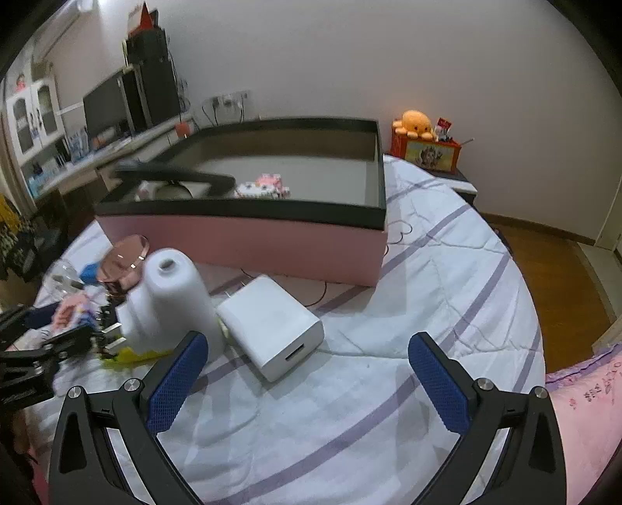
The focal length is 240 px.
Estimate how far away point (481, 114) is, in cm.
84.2
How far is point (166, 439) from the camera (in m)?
0.084
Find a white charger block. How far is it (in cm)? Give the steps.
Pixel: (272, 326)
Edge pixels: (241, 348), (298, 301)
Apparent size = sqrt((298 - 241)**2 + (348 - 301)**2) = 74 px
Actual size ~ 3.7 cm
Depth = focal length * actual size / apparent size = 240 * 3.7 / 74 = 12.0 cm
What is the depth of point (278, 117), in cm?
106.4
